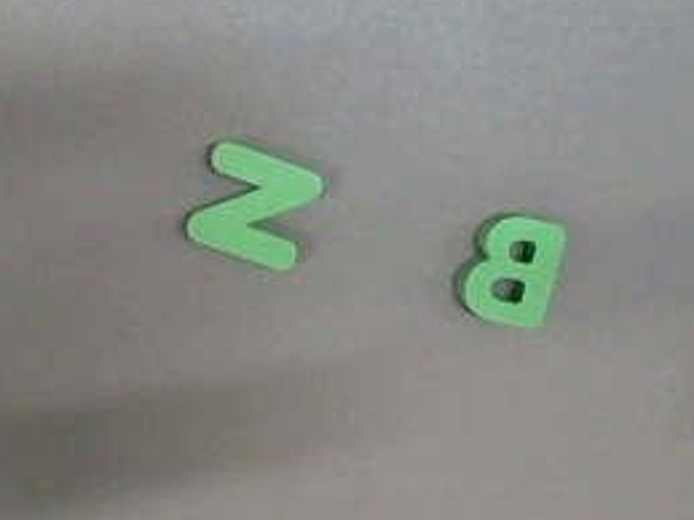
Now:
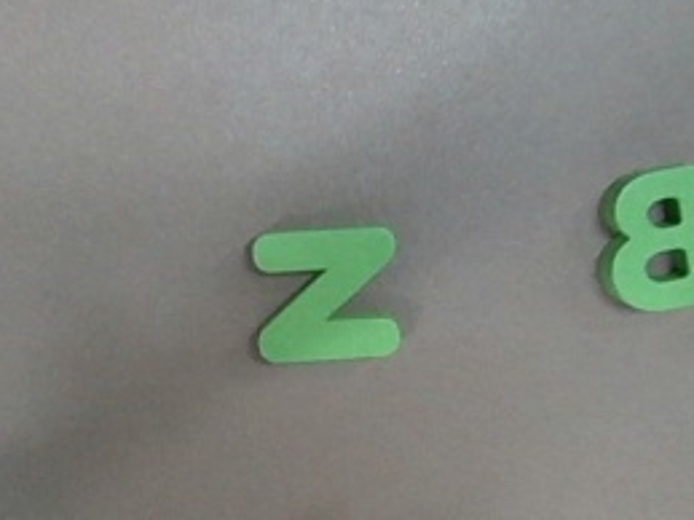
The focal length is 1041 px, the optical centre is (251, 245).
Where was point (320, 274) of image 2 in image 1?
[255, 189]
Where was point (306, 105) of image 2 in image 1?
[299, 59]
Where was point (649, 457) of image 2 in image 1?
[435, 424]
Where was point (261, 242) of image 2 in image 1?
[221, 146]
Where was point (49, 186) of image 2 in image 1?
[79, 34]
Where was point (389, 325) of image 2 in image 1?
[290, 249]
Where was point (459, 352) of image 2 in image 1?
[332, 290]
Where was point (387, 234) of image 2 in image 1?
[317, 180]
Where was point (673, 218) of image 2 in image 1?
[527, 258]
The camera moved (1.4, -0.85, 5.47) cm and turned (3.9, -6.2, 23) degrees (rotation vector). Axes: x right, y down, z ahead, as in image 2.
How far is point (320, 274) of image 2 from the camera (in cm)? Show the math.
Match in image 1: (255, 189)
Lens distortion: small
Corrected for the turn = (255, 189) rotated by (-3.9, 6.2, -23) degrees = (357, 238)
Parallax in x = 357 - 320 = 37 px
Pixels from centre = 357 - 251 = 106 px
Depth = (focal length * move right - pixels from centre * move ahead) / parallax = (1041 * 1.4 - 106 * 5.47) / 37 = (1457.4 - 579.82) / 37 = 877.58 / 37 = 23.7 cm
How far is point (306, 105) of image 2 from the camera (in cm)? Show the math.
Match in image 1: (299, 59)
Lens distortion: small
Corrected for the turn = (299, 59) rotated by (-3.9, 6.2, -23) degrees = (346, 102)
Parallax in x = 346 - 306 = 40 px
Pixels from centre = 346 - 251 = 95 px
Depth = (focal length * move right - pixels from centre * move ahead) / parallax = (1041 * 1.4 - 95 * 5.47) / 40 = (1457.4 - 519.65) / 40 = 937.75 / 40 = 23.4 cm
